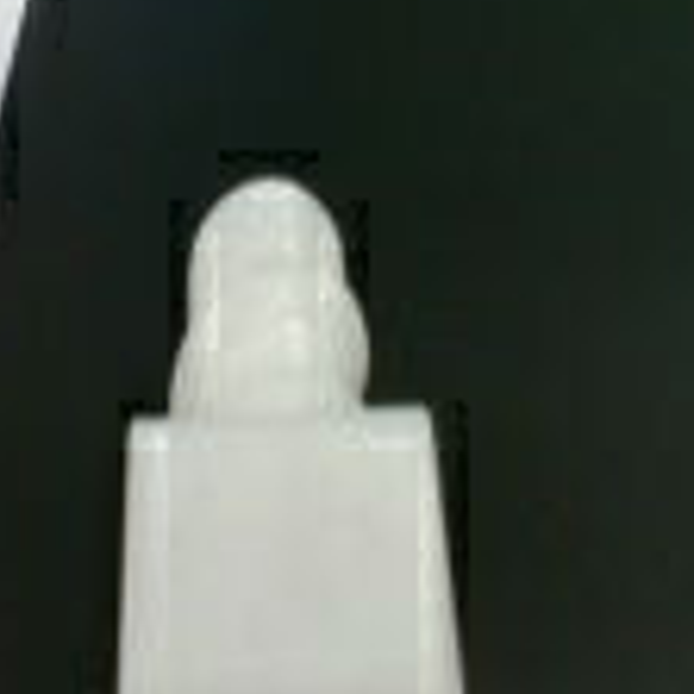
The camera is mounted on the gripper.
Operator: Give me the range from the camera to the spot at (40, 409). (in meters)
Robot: 0.13 m
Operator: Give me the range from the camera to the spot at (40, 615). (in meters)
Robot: 0.12 m
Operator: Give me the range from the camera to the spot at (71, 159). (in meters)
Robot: 0.15 m
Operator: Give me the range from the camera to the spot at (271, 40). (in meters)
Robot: 0.17 m
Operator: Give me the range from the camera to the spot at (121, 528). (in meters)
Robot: 0.13 m
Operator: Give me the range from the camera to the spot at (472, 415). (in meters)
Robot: 0.14 m
